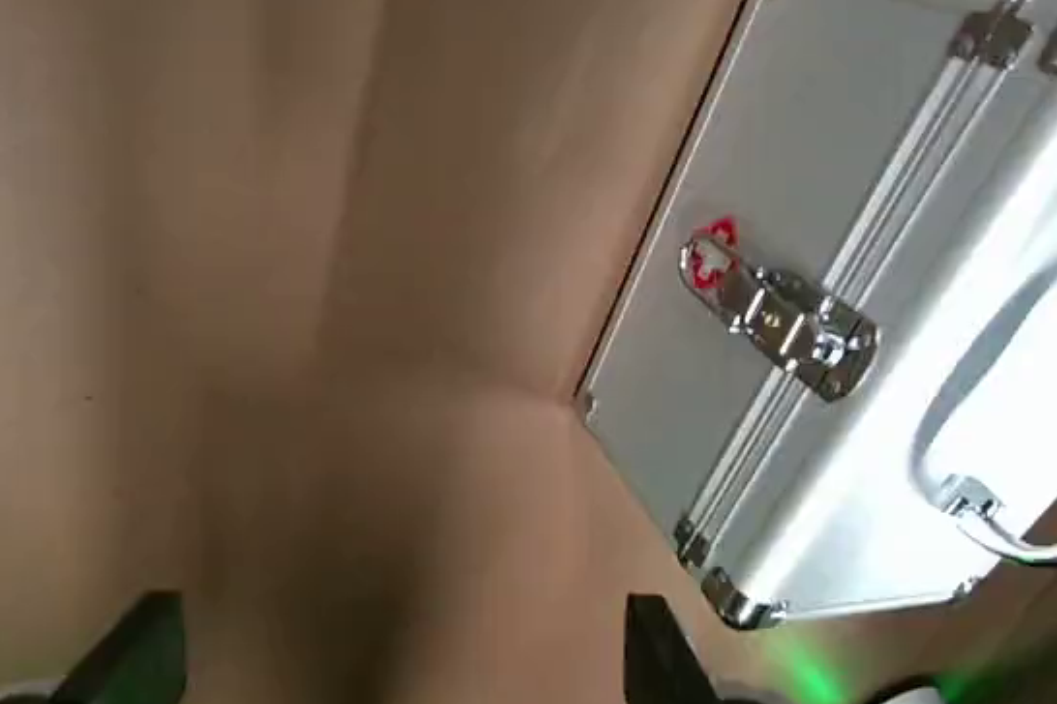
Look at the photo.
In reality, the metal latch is 3 centimetres wide.
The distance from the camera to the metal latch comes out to 27 centimetres.
